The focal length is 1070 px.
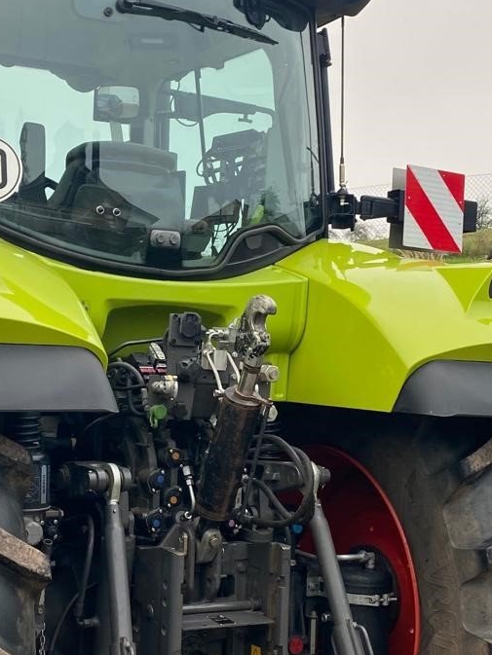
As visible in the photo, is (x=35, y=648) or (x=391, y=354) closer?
(x=35, y=648)

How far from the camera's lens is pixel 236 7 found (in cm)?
313

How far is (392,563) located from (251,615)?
0.47m

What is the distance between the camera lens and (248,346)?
8.03ft

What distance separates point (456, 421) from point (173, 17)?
133cm

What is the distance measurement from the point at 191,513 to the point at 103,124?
41.2 inches

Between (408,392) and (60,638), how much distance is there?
1033 mm

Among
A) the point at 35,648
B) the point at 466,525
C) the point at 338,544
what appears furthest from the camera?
the point at 338,544

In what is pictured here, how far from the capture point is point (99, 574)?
2.53 metres

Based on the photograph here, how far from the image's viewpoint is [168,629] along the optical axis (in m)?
2.39

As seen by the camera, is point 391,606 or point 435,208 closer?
point 391,606

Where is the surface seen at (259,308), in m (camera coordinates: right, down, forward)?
(0.03, -0.04, 2.45)

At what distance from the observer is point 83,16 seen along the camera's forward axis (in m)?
2.82

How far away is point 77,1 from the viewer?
9.24ft

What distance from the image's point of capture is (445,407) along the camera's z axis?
253 centimetres

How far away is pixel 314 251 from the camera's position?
10.4ft

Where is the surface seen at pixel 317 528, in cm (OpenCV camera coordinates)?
(17, 50, 264)

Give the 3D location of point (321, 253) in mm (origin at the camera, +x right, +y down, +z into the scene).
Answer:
(212, -211, 3160)

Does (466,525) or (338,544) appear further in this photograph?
(338,544)

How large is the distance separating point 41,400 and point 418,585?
3.95 feet

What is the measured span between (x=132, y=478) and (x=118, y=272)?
53 cm

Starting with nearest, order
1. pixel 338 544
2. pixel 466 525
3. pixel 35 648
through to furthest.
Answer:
pixel 35 648
pixel 466 525
pixel 338 544

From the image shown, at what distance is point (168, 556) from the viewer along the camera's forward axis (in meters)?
2.41
